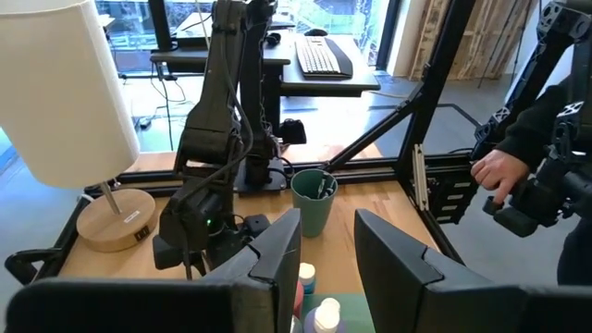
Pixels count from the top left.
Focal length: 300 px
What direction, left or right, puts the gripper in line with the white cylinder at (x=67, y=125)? left
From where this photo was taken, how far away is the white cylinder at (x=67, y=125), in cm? 39.4
